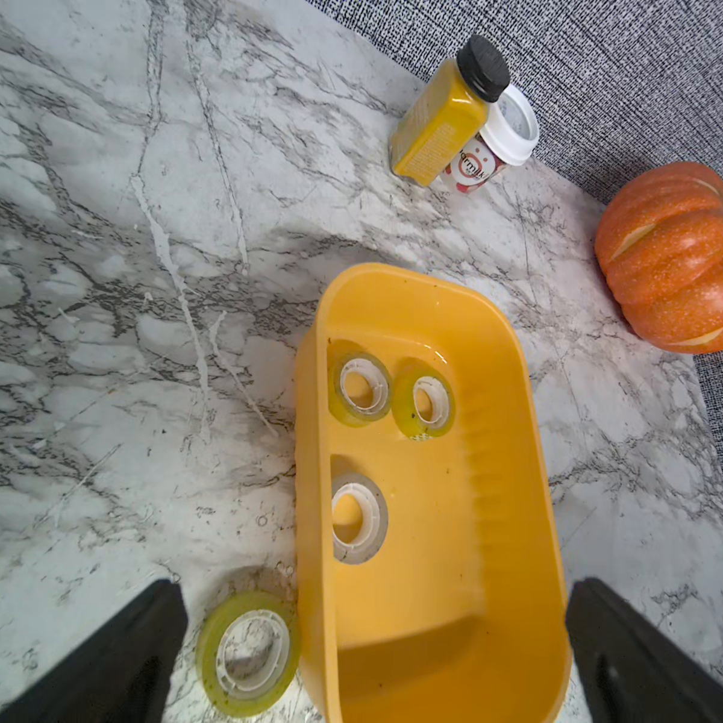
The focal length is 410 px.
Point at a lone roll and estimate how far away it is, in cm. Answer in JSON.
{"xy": [246, 652], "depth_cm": 20.3}
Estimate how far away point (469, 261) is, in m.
0.380
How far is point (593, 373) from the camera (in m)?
0.445
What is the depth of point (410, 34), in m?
0.409
